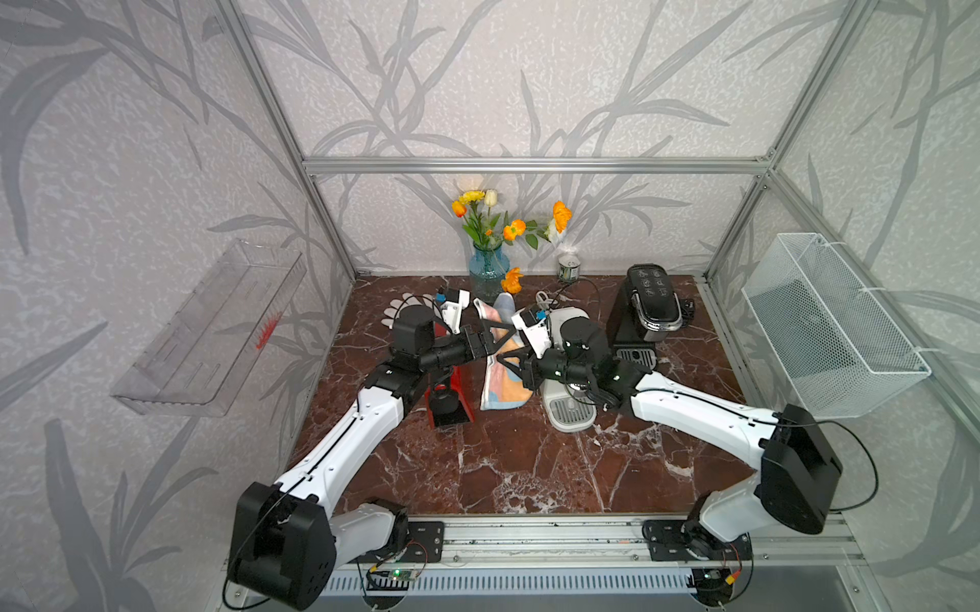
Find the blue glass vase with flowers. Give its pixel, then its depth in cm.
(490, 277), 107.8 cm
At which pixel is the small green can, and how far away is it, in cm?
(569, 266), 118.0 cm
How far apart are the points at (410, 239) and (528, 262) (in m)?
0.38
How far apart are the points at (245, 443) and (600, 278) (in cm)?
102.9
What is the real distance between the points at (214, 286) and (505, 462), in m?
0.69
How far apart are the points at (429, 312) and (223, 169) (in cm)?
52.4
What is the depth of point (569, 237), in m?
1.18
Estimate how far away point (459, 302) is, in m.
0.72
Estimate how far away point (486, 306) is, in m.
0.74
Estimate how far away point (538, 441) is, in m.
0.89
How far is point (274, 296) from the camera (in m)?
0.69
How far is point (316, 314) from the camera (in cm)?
107.7
